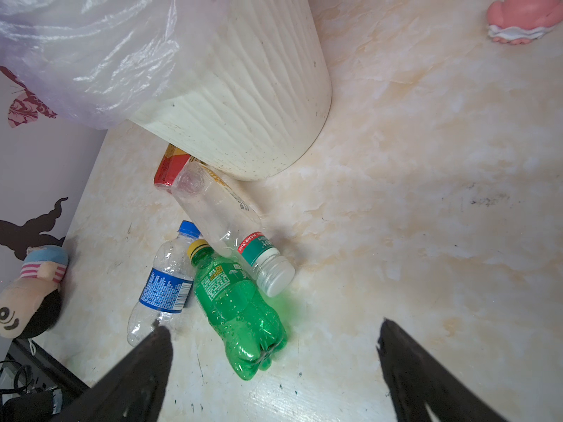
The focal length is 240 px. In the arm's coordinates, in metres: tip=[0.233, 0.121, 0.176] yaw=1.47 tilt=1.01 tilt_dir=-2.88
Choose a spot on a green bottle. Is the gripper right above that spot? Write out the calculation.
Green bottle: pixel (243, 320)
Spot straight below the gripper: (364, 332)
Error right in the picture: about -0.105 m
Error up in the picture: about 0.009 m
Picture right, in the arm's axes = (cos(yaw), sin(yaw)) = (cos(1.47), sin(1.47)) = (0.101, 0.995)
Picture up, in the arm's axes = (-sin(yaw), cos(yaw)) = (-0.995, 0.101)
Move = error right * picture right + error up * picture up = -0.105 * (0.101, 0.995) + 0.009 * (-0.995, 0.101) = (-0.020, -0.104) m
Target = tip + move = (0.233, 0.121) + (-0.020, -0.104) = (0.213, 0.017) m
Distance to move = sqrt((-0.020)^2 + (-0.104)^2) = 0.106 m
Lined up (within 0.02 m)? 0.106 >= 0.02, so no
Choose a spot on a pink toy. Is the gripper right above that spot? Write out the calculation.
Pink toy: pixel (520, 19)
Spot straight below the gripper: (364, 332)
Error right in the picture: about 0.188 m
Error up in the picture: about 0.248 m
Picture right, in the arm's axes = (cos(yaw), sin(yaw)) = (cos(1.47), sin(1.47)) = (0.101, 0.995)
Picture up, in the arm's axes = (-sin(yaw), cos(yaw)) = (-0.995, 0.101)
Move = error right * picture right + error up * picture up = 0.188 * (0.101, 0.995) + 0.248 * (-0.995, 0.101) = (-0.228, 0.212) m
Target = tip + move = (0.233, 0.121) + (-0.228, 0.212) = (0.005, 0.333) m
Distance to move = sqrt((-0.228)^2 + 0.212^2) = 0.311 m
Lined up (within 0.02 m)? 0.311 >= 0.02, so no
